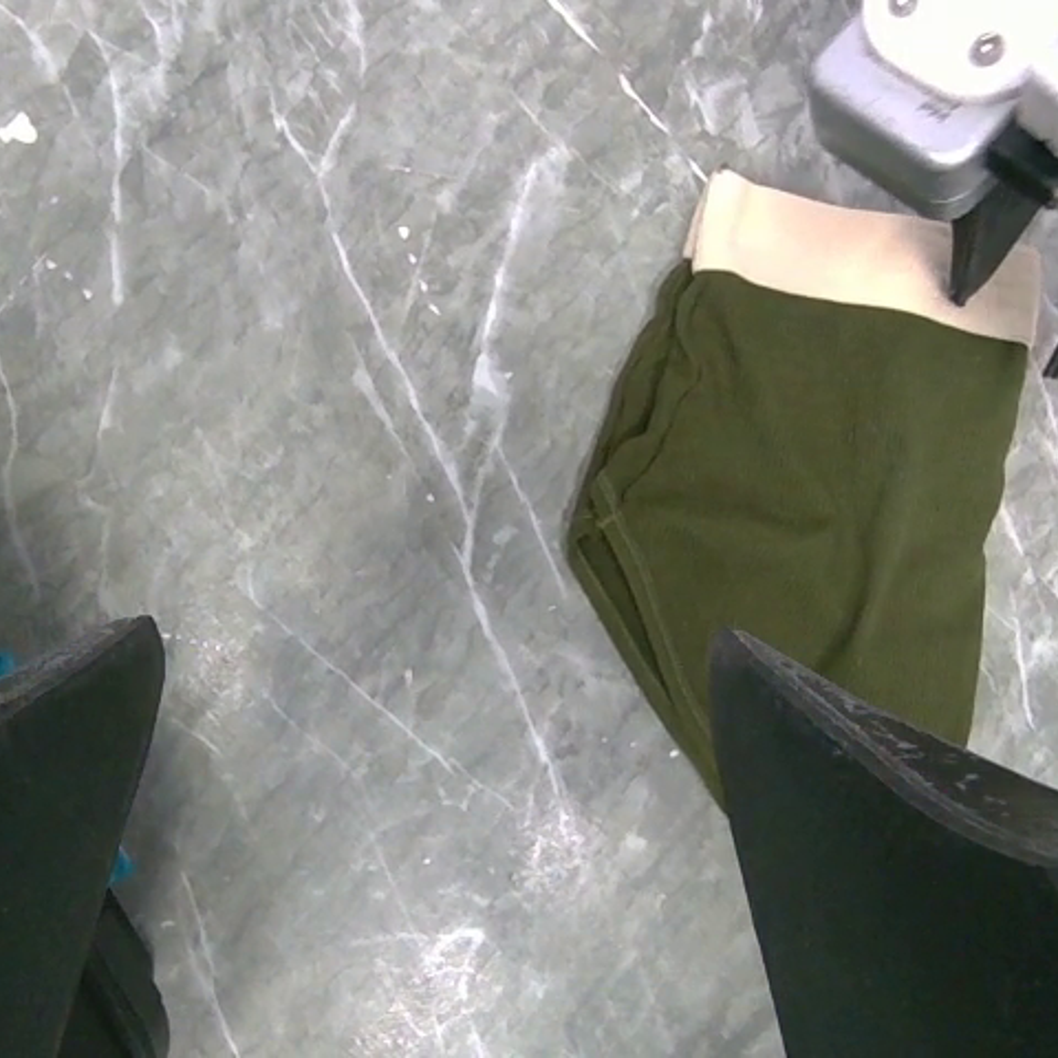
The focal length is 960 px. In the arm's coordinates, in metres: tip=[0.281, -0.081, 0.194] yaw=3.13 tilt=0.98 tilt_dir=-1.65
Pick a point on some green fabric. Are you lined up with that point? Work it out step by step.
Green fabric: at (792, 486)
Going straight down, the gripper lands at: (397, 633)
Error right in the image ≈ 0.140 m
Error up in the image ≈ 0.054 m
Image right, in the arm's axes = (cos(yaw), sin(yaw)) = (cos(3.13), sin(3.13)) = (-1.000, 0.012)
Image up, in the arm's axes = (-sin(yaw), cos(yaw)) = (-0.012, -1.000)
Move = error right × image right + error up × image up = 0.140 × (-1.000, 0.012) + 0.054 × (-0.012, -1.000) = (-0.141, -0.052) m
Goal = tip + move = (0.281, -0.081) + (-0.141, -0.052) = (0.140, -0.133) m
Distance to move = √((-0.141)² + (-0.052)²) = 0.150 m
Lined up (within 0.02 m)? 0.150 ≥ 0.02, so no
